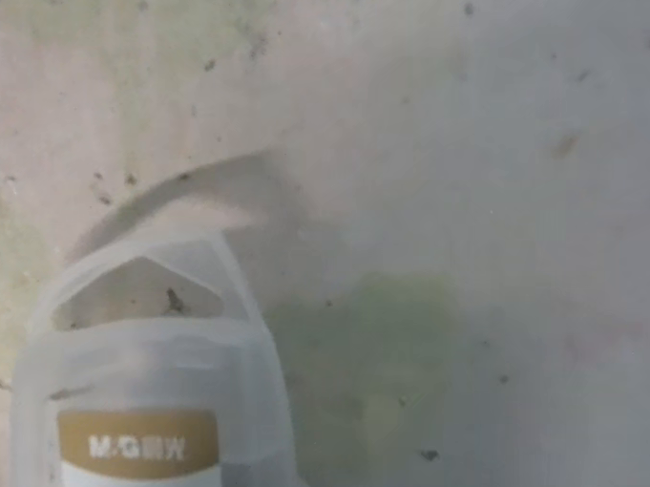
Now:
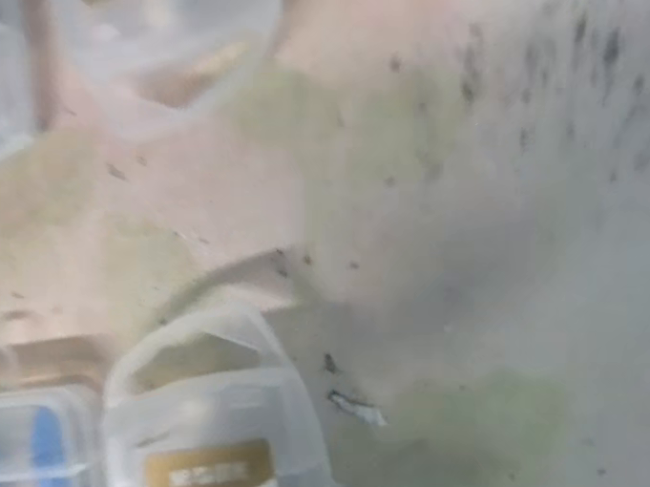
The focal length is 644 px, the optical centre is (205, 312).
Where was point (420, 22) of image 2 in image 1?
out of view
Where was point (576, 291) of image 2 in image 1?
[444, 161]
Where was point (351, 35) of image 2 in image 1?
out of view
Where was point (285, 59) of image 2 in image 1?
out of view
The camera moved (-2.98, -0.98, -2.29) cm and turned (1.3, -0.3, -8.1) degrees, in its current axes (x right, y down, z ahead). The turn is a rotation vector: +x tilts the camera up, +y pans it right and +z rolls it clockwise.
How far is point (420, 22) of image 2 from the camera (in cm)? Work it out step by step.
In image 1: out of view, so can't triangulate
Estimated depth ~ 12.3 cm
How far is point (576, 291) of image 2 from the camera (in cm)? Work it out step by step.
In image 1: (444, 161)
Lens distortion: small, but non-square pixels can throw off triangulation
Estimated depth ~ 11.8 cm
